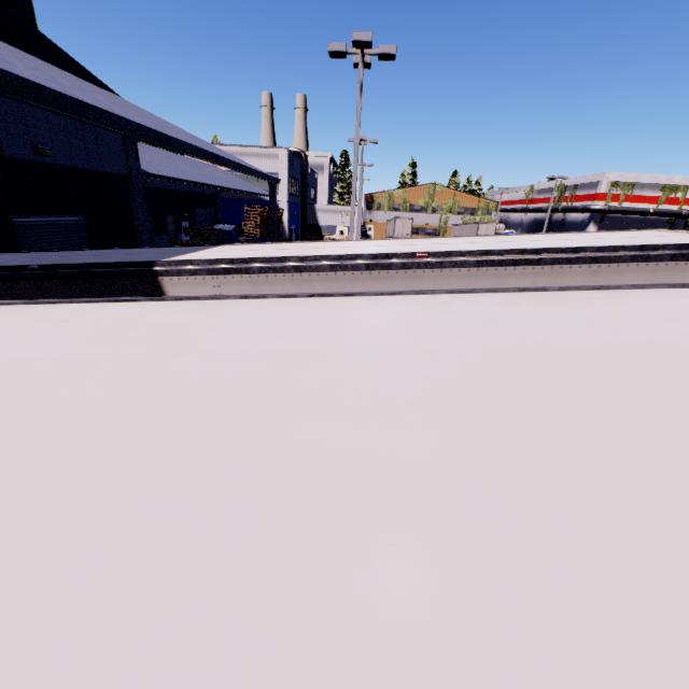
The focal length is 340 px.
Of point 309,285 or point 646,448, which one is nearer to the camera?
point 646,448

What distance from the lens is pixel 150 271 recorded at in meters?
4.87

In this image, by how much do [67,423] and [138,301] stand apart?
1.76m

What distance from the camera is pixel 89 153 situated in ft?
39.6

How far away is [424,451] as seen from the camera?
85 cm

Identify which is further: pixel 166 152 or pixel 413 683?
pixel 166 152

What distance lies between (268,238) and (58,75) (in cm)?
3287

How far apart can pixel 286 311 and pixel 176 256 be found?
4222 mm

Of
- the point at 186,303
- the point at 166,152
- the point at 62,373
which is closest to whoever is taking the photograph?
the point at 62,373

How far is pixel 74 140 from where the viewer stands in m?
11.4

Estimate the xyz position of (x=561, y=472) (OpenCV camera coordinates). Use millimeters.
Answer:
(486, 286, 771)

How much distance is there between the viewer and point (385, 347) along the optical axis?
152cm

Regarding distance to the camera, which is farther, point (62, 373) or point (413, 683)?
point (62, 373)

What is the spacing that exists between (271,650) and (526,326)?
1.67 m

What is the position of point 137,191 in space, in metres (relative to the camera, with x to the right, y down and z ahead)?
(-8.68, -6.43, 14.43)

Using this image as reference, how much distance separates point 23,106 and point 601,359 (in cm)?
1462

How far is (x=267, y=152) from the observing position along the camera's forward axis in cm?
3575

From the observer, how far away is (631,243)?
4.77 meters

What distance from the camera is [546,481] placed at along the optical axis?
0.75m

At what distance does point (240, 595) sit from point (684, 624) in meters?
0.65

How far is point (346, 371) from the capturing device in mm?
1300

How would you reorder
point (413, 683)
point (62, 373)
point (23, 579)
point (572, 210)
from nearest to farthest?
point (413, 683) → point (23, 579) → point (62, 373) → point (572, 210)

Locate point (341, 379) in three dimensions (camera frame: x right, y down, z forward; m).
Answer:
(-0.01, 0.13, 1.24)
